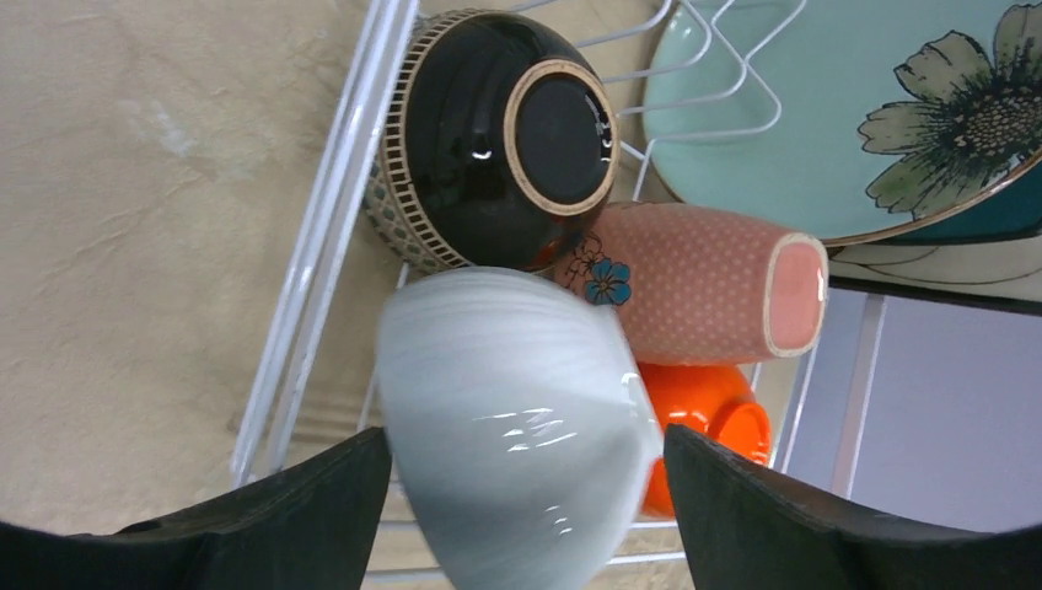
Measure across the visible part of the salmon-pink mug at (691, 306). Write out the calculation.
Actual span: about 6.4 cm
Opposite edges: (691, 205), (691, 364)
Span in pixels = 364 - 205 = 159 px
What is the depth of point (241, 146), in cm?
20.1
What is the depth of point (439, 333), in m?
0.15
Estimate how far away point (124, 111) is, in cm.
17.9
